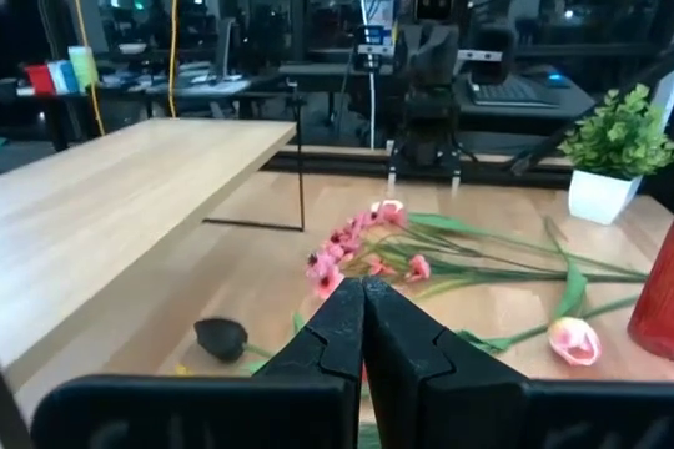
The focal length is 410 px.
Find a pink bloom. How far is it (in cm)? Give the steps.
Location: (574, 341)
Edge pixels: (560, 355), (590, 326)
Apparent span = sqrt((590 - 560)**2 + (355 - 326)**2) = 42 px
Actual span ~ 3.4 cm
Depth = focal length * actual span / apparent span = 410 * 3.4 / 42 = 33.2 cm
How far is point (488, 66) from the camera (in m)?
0.47
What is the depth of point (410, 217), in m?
0.54
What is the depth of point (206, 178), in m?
0.32
